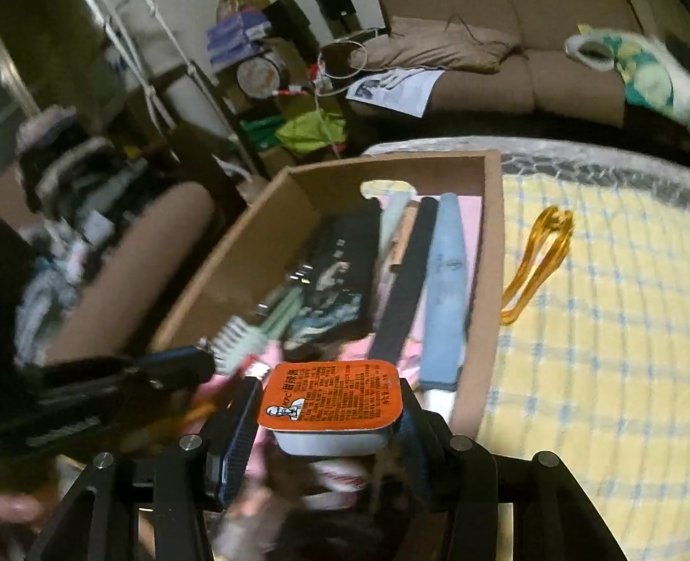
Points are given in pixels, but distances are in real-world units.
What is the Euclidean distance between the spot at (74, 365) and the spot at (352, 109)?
1069 mm
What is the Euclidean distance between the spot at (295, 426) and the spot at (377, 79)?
1052 mm
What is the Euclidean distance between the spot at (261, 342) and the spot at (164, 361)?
111 mm
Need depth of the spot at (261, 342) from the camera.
244 mm
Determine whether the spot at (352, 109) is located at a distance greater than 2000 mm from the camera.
Nope
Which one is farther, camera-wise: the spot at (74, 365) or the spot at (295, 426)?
The spot at (74, 365)
